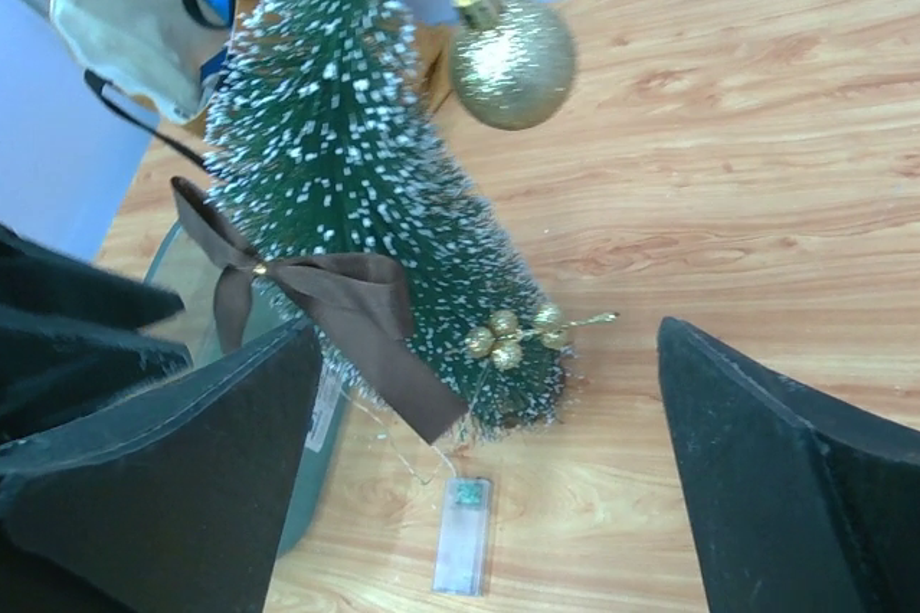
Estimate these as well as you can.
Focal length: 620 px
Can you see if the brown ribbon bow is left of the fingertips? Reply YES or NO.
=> YES
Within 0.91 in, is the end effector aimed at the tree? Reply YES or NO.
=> NO
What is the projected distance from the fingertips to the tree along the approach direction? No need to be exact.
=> approximately 2 in
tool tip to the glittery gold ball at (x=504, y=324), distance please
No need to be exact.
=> approximately 5 in
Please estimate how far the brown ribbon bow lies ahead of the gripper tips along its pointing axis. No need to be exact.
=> approximately 1 in
